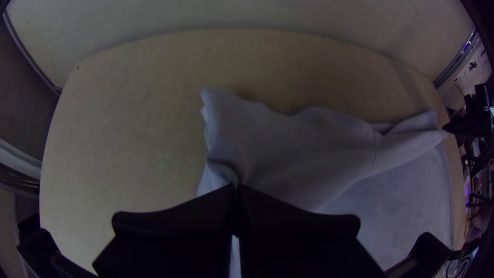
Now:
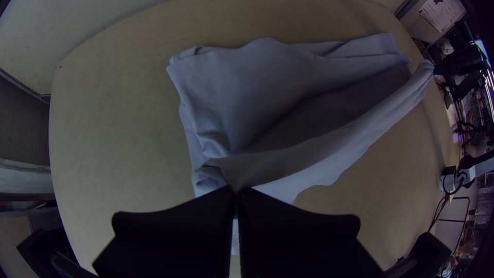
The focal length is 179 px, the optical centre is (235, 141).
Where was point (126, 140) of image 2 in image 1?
[127, 200]
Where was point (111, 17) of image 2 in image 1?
[145, 28]
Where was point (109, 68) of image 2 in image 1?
[126, 94]
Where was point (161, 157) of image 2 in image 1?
hidden
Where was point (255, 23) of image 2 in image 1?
[313, 86]
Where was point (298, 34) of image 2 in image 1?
[356, 108]
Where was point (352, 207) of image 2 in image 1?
out of view
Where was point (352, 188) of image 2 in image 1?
out of view
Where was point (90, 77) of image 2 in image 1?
[103, 97]
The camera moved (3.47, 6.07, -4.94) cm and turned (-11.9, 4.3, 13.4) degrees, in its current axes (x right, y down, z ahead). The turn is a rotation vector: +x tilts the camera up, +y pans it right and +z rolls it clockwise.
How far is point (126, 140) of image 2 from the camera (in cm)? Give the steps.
In image 1: (127, 200)
Lens distortion: too large to triangulate
Estimated depth ≈ 21.7 cm
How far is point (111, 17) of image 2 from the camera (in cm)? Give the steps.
In image 1: (145, 28)
Lens distortion: too large to triangulate
Estimated depth ≈ 24.6 cm
